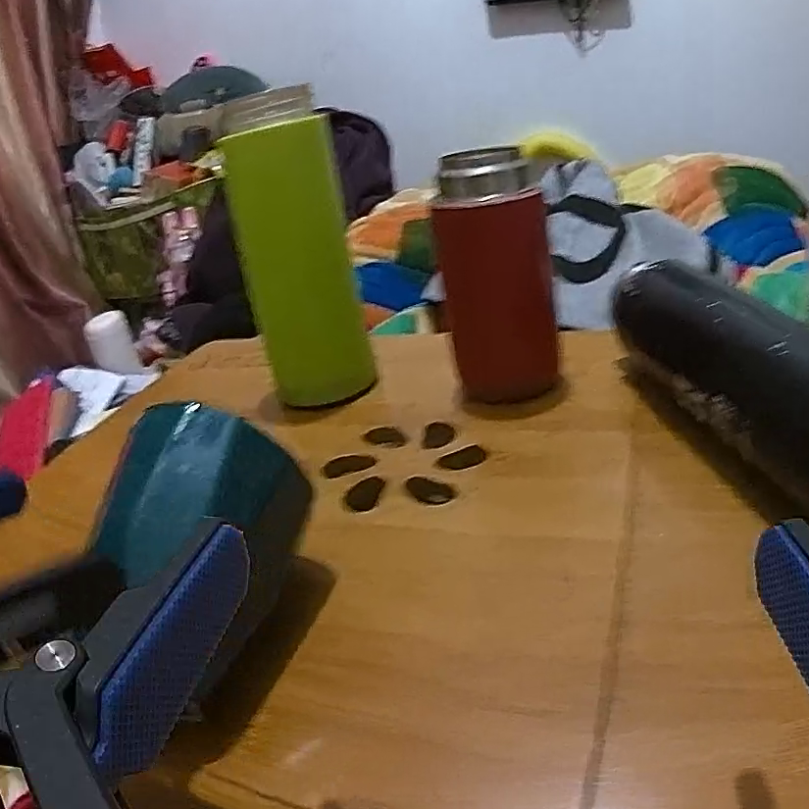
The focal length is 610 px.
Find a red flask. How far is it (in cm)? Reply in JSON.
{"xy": [490, 221], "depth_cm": 28.4}
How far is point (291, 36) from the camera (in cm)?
175.3
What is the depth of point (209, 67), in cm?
177.7
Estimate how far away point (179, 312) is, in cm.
105.8
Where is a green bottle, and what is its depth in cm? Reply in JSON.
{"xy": [283, 194], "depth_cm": 30.0}
